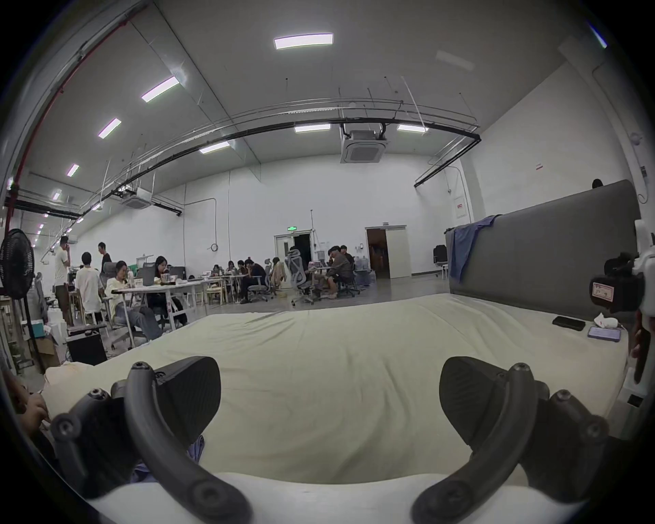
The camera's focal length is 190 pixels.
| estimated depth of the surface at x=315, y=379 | 50 cm |
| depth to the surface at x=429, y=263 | 739 cm |
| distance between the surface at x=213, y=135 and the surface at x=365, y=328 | 660 cm |
